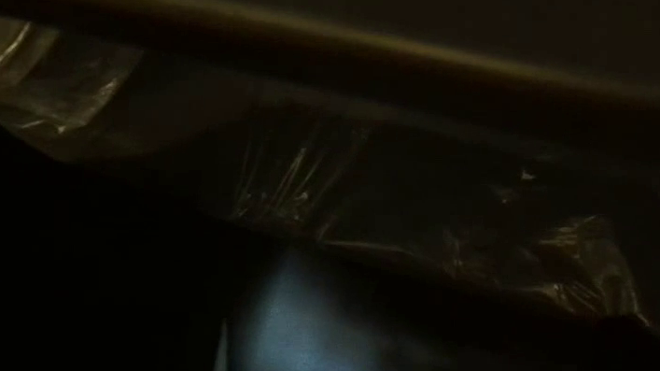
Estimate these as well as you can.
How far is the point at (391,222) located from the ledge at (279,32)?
about 395 millimetres
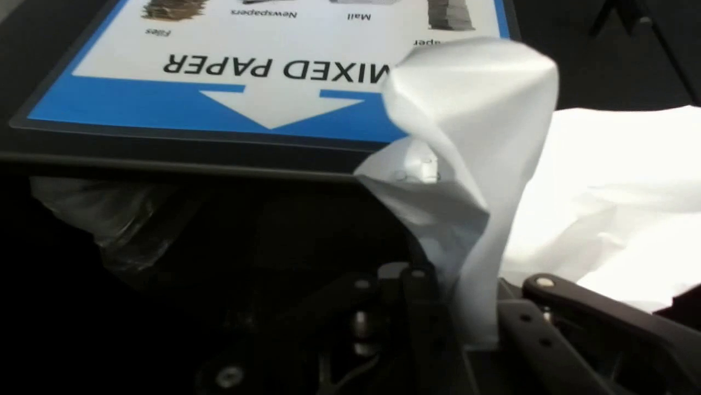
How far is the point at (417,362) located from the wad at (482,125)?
about 69 millimetres
